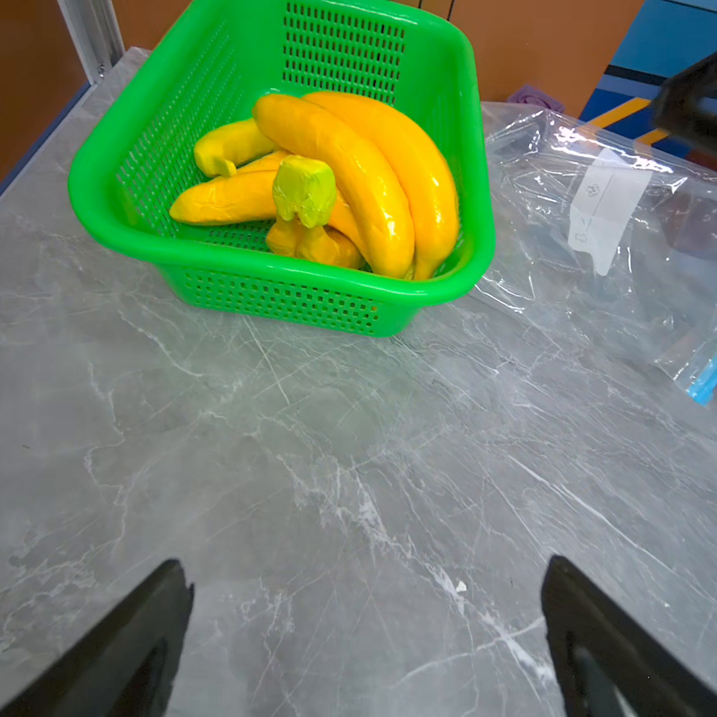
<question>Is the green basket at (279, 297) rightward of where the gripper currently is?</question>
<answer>Nope</answer>
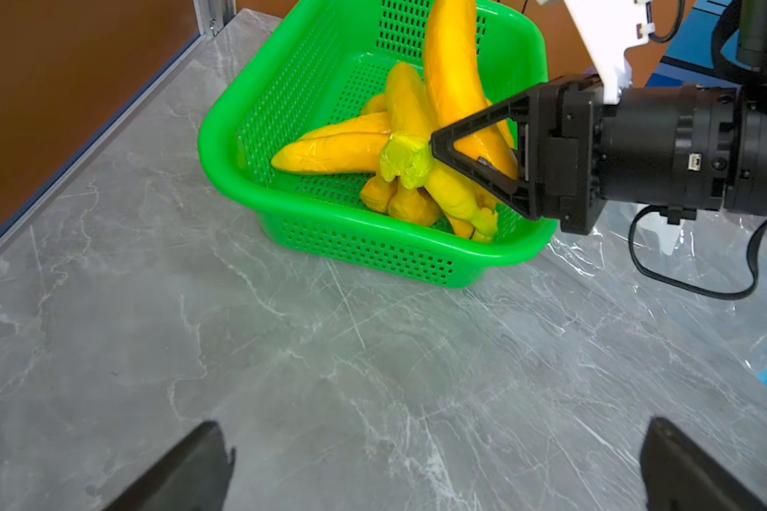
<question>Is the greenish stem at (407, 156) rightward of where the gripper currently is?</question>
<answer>Nope</answer>
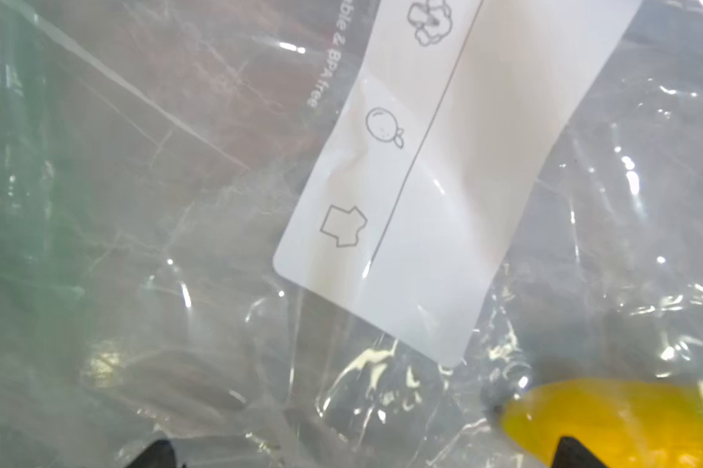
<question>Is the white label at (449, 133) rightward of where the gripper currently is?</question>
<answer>Yep</answer>
